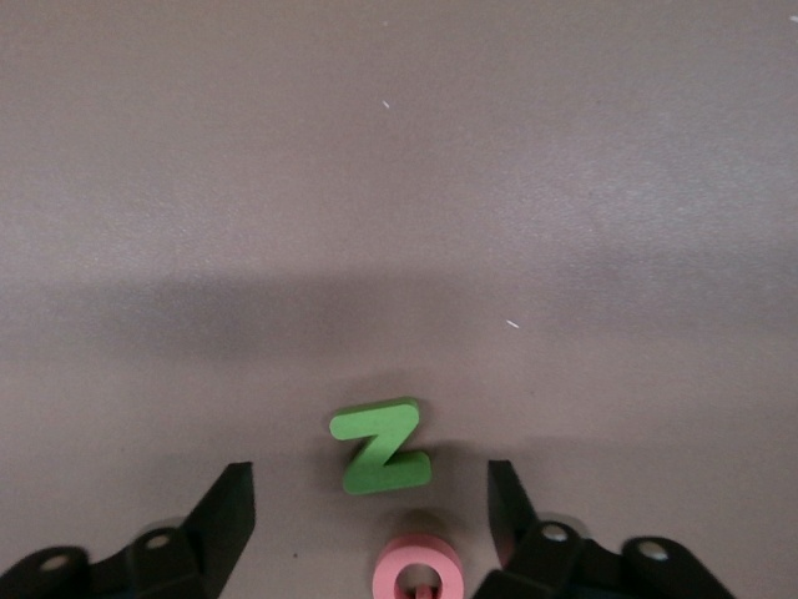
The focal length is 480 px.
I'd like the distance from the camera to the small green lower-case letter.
17 centimetres
